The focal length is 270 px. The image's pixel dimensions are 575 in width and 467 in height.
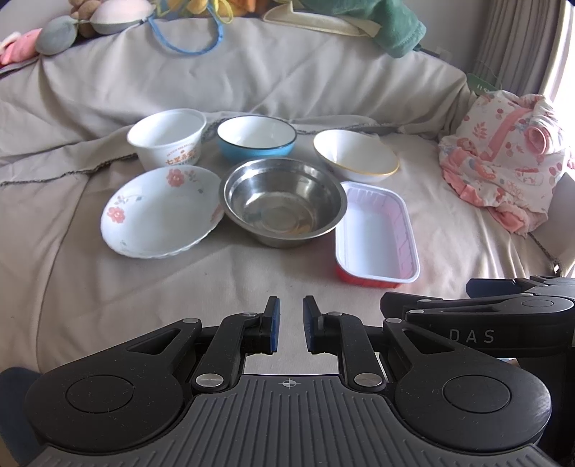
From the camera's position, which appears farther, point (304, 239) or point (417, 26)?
point (417, 26)

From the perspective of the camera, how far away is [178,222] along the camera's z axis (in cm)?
35.9

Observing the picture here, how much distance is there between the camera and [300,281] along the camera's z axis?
0.326m

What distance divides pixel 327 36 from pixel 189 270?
61.2 cm

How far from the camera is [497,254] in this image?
408mm

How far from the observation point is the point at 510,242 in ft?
1.414

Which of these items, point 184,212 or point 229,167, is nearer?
point 184,212

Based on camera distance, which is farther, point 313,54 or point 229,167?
point 313,54

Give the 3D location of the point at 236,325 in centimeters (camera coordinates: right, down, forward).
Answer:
(-1.8, 3.1, 9.1)

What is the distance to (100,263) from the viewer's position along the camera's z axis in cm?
30.6

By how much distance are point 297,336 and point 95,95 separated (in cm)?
63.7

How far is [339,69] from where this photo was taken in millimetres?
583

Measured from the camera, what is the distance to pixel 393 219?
40.9cm

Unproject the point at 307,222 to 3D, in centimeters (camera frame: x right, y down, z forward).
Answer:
(2.7, -2.2, 38.7)

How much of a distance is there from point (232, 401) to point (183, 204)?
0.371 metres

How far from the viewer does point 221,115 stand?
0.587m

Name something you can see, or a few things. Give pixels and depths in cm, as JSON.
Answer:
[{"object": "blue strap", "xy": [193, 53], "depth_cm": 46.5}, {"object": "gold-rimmed white bowl", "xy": [354, 154], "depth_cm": 48.6}, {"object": "printed white paper bowl", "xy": [167, 134], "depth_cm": 45.9}, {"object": "grey bedsheet", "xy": [107, 287], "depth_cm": 28.4}, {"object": "floral plate", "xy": [160, 212], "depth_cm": 36.9}, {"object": "steel bowl", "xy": [283, 204], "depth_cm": 40.7}]

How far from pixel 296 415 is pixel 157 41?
0.674 m
